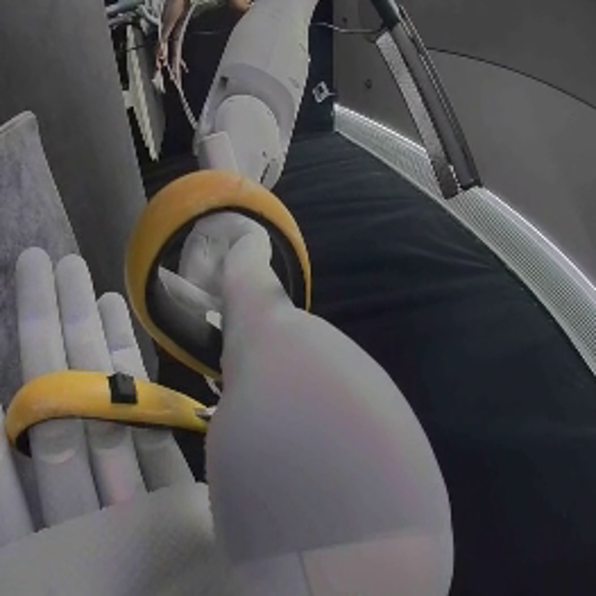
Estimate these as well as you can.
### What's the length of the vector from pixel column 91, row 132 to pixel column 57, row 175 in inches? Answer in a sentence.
Measured in 3D, the distance from pixel column 91, row 132 to pixel column 57, row 175 is 5.6 inches.

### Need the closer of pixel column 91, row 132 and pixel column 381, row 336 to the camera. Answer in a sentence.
Between pixel column 91, row 132 and pixel column 381, row 336, the one that comes first in depth is pixel column 91, row 132.

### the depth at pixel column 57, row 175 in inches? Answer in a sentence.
Pixel column 57, row 175 is at a depth of 8.8 inches.

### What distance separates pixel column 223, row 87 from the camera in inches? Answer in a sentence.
The range from the camera to pixel column 223, row 87 is 13.2 inches.

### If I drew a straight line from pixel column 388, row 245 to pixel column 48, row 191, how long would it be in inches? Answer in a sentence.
Pixel column 48, row 191 lies at a distance from pixel column 388, row 245 of about 60.4 inches.

